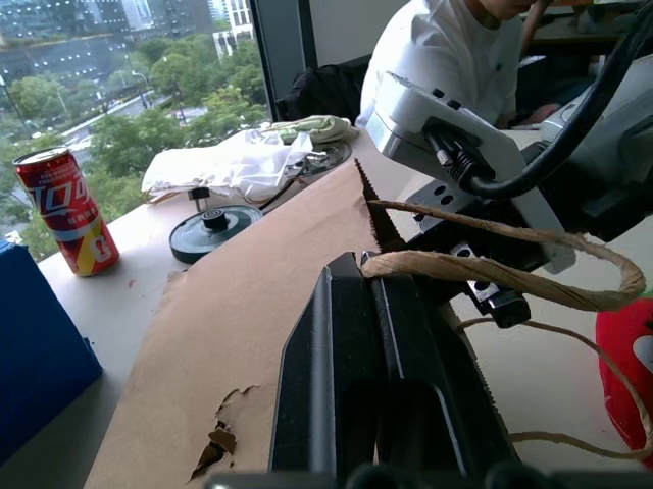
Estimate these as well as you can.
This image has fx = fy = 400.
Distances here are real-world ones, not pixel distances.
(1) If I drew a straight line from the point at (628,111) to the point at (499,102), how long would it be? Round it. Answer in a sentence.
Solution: Measured point to point, the point at (628,111) and the point at (499,102) are 0.83 m apart.
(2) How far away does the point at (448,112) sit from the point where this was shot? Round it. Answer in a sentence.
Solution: Measured from the camera, the point at (448,112) is 0.14 m away.
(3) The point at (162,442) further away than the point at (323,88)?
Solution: No.
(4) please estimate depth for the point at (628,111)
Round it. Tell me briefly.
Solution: The point at (628,111) sits 0.16 m from the camera.
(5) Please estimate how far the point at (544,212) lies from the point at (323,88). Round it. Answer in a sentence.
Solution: As the crow flies, the point at (544,212) to the point at (323,88) is 0.81 m.
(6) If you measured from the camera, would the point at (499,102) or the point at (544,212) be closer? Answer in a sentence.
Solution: Of the two, the point at (499,102) and the point at (544,212), the one nearest the camera is the point at (544,212).
